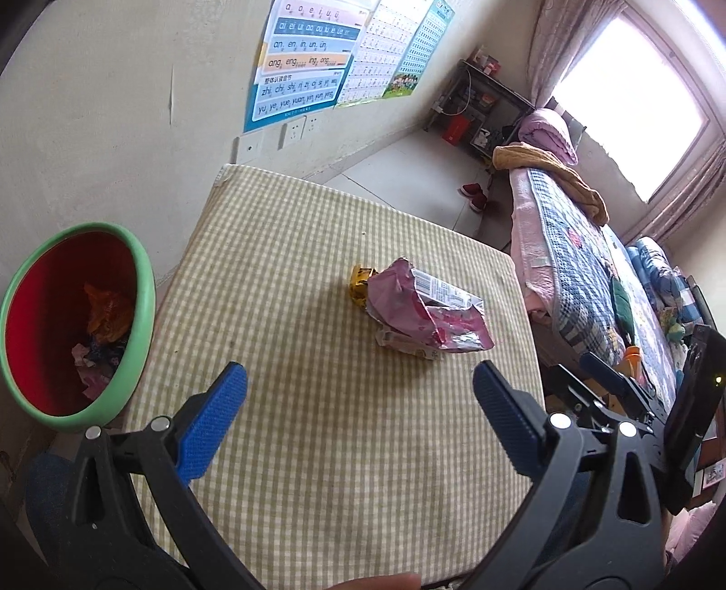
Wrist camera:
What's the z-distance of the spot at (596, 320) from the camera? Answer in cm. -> roughly 46.0 centimetres
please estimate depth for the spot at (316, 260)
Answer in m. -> roughly 0.346 metres
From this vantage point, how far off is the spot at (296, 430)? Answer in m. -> roughly 0.231 metres
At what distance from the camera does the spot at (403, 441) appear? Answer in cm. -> roughly 25.8 centimetres
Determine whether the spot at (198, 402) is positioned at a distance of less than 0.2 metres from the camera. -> yes
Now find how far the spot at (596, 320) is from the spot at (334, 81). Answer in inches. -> roughly 37.5 inches
